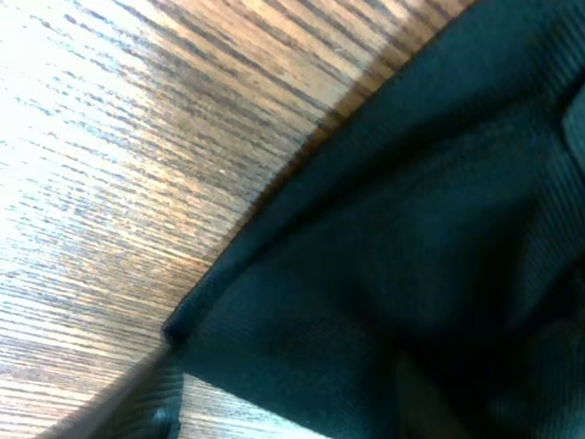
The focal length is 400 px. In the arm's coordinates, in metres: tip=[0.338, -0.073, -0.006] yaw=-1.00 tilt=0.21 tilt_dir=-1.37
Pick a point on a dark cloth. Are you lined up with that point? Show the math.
Dark cloth: at (439, 299)
Where the gripper would land: (288, 360)
Gap right in the image ≈ 0.034 m
Gap up in the image ≈ 0.018 m
Image right, in the arm's axes = (cos(yaw), sin(yaw)) = (cos(-1.00), sin(-1.00)) = (0.540, -0.841)
Image up, in the arm's axes = (-sin(yaw), cos(yaw)) = (0.841, 0.540)
Move = gap right × image right + gap up × image up = 0.034 × (0.540, -0.841) + 0.018 × (0.841, 0.540) = (0.033, -0.019) m
New position = tip + move = (0.338, -0.073) + (0.033, -0.019) = (0.371, -0.092) m
Length of the move = √(0.033² + (-0.019)²) = 0.038 m
Lined up (within 0.02 m)? 0.038 ≥ 0.02, so no
